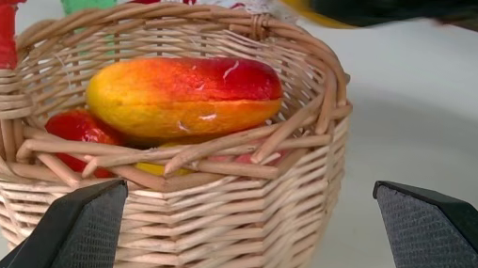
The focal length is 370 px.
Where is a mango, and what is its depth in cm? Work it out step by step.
Location: (184, 94)
Endpoints: (87, 101), (280, 101)
Apparent size = 280 − 87 = 193 px
Physical size ≈ 11.2 cm
Distance = focal length × physical size ÷ apparent size = 370 × 11.2 ÷ 193 = 21.5 cm
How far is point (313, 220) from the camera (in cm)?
17.6
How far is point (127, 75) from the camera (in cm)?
20.5
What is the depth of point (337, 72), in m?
0.182
